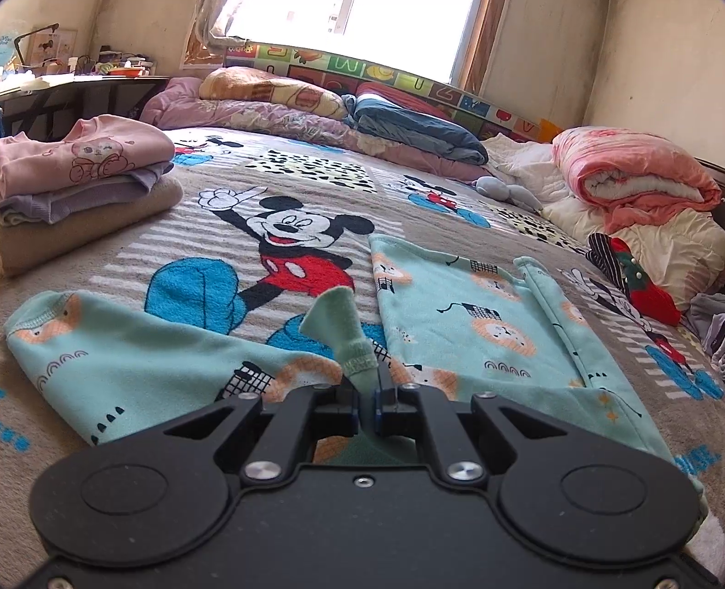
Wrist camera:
**Question:** Find the depth of the blanket at column 179, row 235. Answer in a sentence.
**Answer:** The z-distance from the camera to the blanket at column 179, row 235 is 32cm.

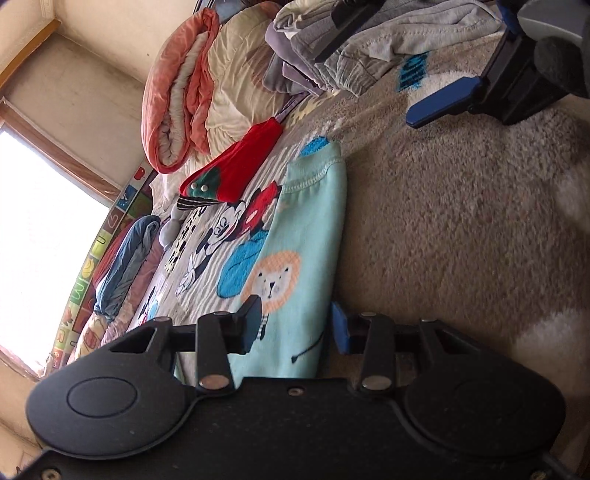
**Question:** Find the depth of pixel column 128, row 140. Answer in a sentence.
**Answer:** The z-distance from the camera to pixel column 128, row 140 is 157cm.

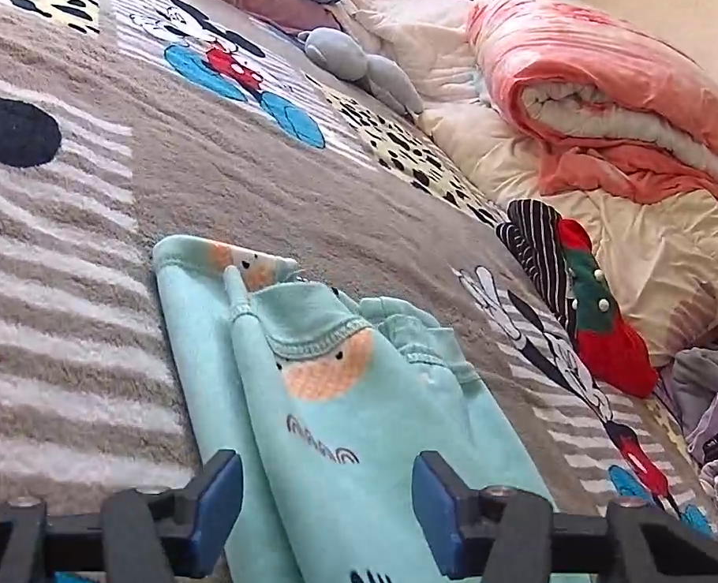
**Question:** Find the depth of the plush grey-brown Mickey Mouse blanket at column 186, row 168. Answer in a sentence.
**Answer:** The z-distance from the camera to the plush grey-brown Mickey Mouse blanket at column 186, row 168 is 35cm.

